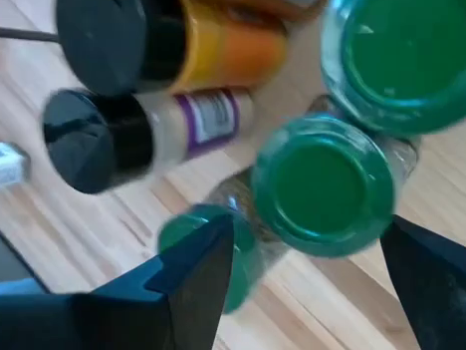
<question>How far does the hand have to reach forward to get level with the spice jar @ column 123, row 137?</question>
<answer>3.3 cm</answer>
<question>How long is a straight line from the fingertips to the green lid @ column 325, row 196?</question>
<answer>1.8 cm</answer>
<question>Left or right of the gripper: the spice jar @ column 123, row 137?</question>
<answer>left</answer>
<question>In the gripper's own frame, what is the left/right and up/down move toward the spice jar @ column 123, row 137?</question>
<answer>left by 7.5 cm and up by 2.2 cm</answer>
